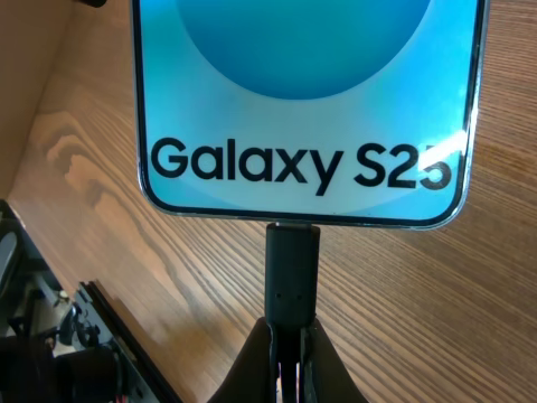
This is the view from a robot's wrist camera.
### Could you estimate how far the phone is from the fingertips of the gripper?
around 6.0 centimeters

